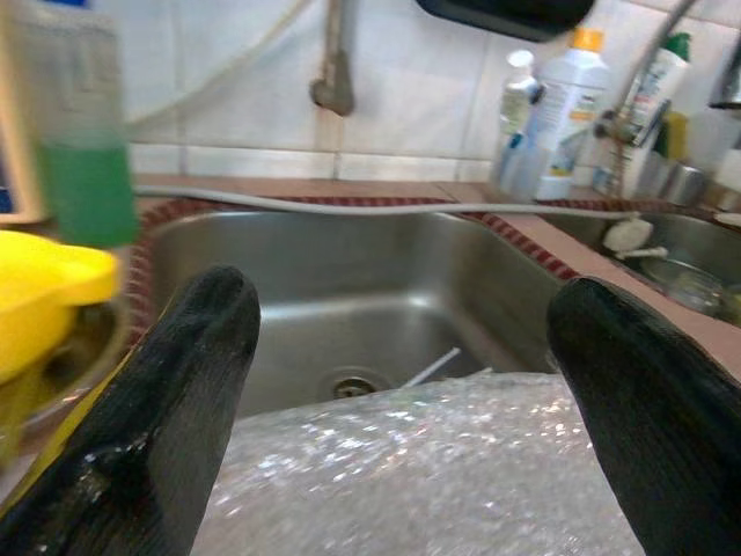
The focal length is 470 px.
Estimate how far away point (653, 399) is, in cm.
7.1
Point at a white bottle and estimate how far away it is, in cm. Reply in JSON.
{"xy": [574, 78], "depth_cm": 60.4}
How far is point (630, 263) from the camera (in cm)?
76.9
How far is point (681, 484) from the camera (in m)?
0.065
